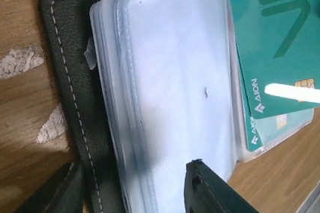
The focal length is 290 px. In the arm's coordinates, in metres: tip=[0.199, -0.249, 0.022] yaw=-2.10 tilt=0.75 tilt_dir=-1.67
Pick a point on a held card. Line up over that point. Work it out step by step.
Held card: pixel (296, 20)
Spot straight below the gripper: (127, 176)
Gap right in the image ≈ 0.081 m
Gap up in the image ≈ 0.052 m
Image right, in the arm's axes = (cos(yaw), sin(yaw)) = (cos(-2.10), sin(-2.10)) = (-0.505, -0.863)
Image up, in the arm's axes = (-sin(yaw), cos(yaw)) = (0.863, -0.505)
Move = gap right · image right + gap up · image up = 0.081 · (-0.505, -0.863) + 0.052 · (0.863, -0.505) = (0.004, -0.096) m
New position = tip + move = (0.199, -0.249) + (0.004, -0.096) = (0.203, -0.345) m
Distance to move = √(0.004² + (-0.096)²) = 0.096 m
Lined up before moving (within 0.02 m)? 0.096 ≥ 0.02, so no
